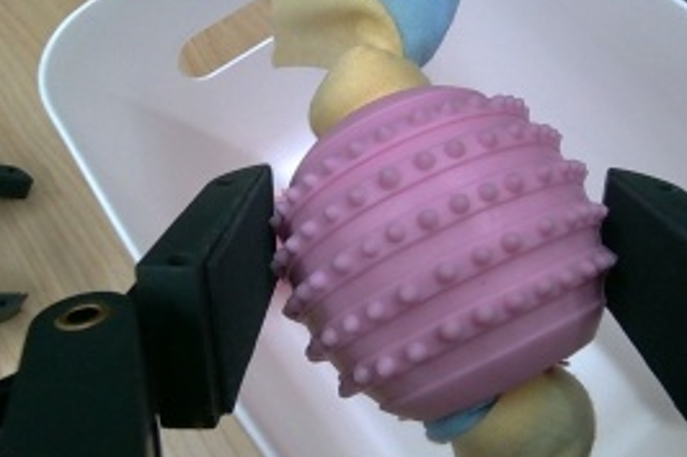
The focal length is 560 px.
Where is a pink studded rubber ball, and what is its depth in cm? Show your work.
Location: (442, 259)
Opposite edges: (369, 107), (508, 385)
Size in pixels = sqrt((508 - 369)^2 + (385 - 107)^2) = 311 px
Actual size ≈ 4.7 cm
Depth = focal length * actual size / size in pixels = 560 * 4.7 / 311 = 8.5 cm
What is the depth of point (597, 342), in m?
0.27
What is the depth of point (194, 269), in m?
0.07
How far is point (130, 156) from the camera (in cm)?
20.8
